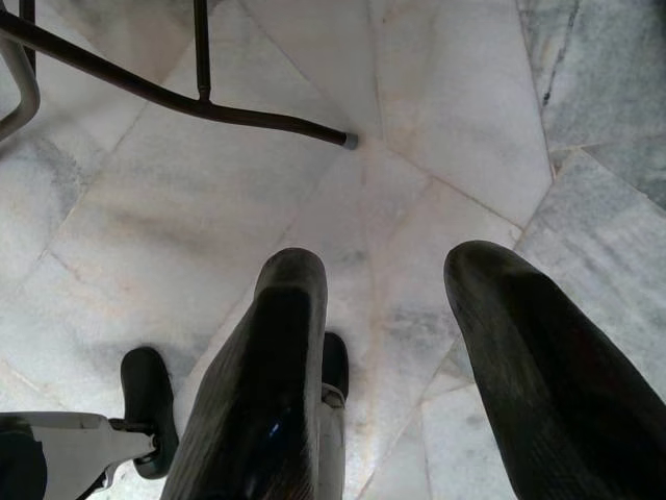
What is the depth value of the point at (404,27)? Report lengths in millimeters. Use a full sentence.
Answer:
Looking through the camera, the point at (404,27) is about 687 mm away.
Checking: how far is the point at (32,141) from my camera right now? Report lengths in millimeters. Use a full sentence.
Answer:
From the lens, the point at (32,141) is about 698 mm away.
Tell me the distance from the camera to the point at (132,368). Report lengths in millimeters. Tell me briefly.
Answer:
The depth of the point at (132,368) is 630 mm.
